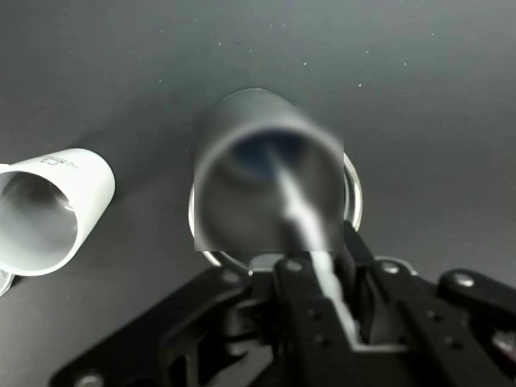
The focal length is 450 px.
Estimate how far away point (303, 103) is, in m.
0.428
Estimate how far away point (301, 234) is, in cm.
16.1
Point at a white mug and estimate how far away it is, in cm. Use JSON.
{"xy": [38, 199], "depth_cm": 41.9}
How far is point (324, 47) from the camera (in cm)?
41.4
